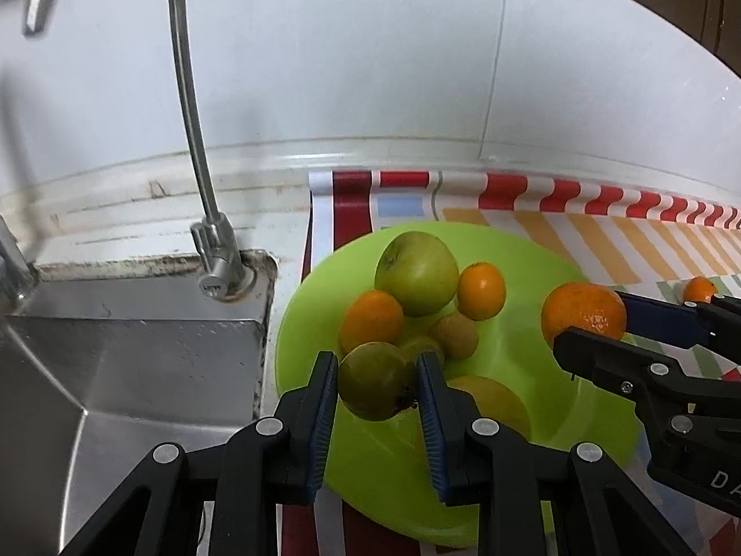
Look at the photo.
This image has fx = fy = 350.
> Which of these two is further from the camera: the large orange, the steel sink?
steel sink
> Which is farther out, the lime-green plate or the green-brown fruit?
lime-green plate
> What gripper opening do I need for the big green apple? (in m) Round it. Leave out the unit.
0.05
